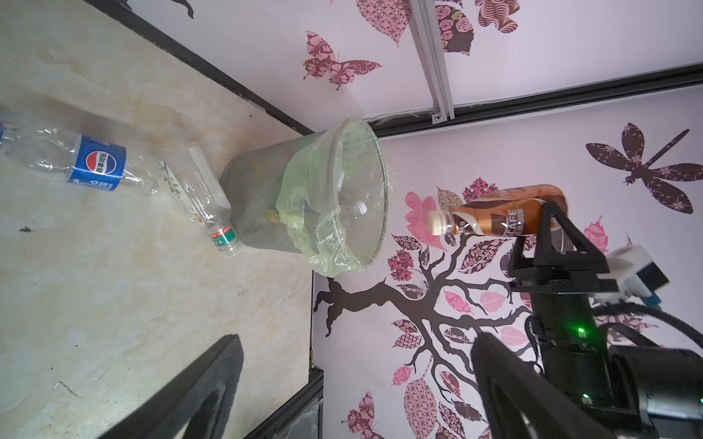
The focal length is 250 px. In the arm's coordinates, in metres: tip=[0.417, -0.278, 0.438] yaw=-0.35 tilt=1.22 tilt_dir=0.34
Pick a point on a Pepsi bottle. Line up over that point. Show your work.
Pepsi bottle: at (86, 167)
Where the gripper would land: (5, 289)
Gap right in the picture ≈ 0.026 m
Gap up in the picture ≈ 0.131 m
Picture right, in the arm's axes = (cos(yaw), sin(yaw)) = (cos(-0.35), sin(-0.35)) = (0.939, -0.343)
Picture up, in the arm's axes = (-sin(yaw), cos(yaw)) = (0.343, 0.939)
Move = gap right × picture right + gap up × picture up = 0.026 × (0.939, -0.343) + 0.131 × (0.343, 0.939) = (0.069, 0.114) m
Target = tip + move = (0.417, -0.278) + (0.069, 0.114) = (0.486, -0.164) m
Length of the move = √(0.069² + 0.114²) = 0.133 m
Already lined up (within 0.02 m)? 0.133 ≥ 0.02, so no
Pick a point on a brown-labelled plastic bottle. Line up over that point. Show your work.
Brown-labelled plastic bottle: at (503, 214)
Where the gripper would land: (5, 289)
Gap right in the picture ≈ 0.275 m
Gap up in the picture ≈ 0.081 m
Picture right, in the arm's axes = (cos(yaw), sin(yaw)) = (cos(-0.35), sin(-0.35)) = (0.939, -0.343)
Picture up, in the arm's axes = (-sin(yaw), cos(yaw)) = (0.343, 0.939)
Move = gap right × picture right + gap up × picture up = 0.275 × (0.939, -0.343) + 0.081 × (0.343, 0.939) = (0.286, -0.018) m
Target = tip + move = (0.417, -0.278) + (0.286, -0.018) = (0.703, -0.296) m
Length of the move = √(0.286² + (-0.018)²) = 0.287 m
Already lined up (within 0.02 m)? 0.287 ≥ 0.02, so no
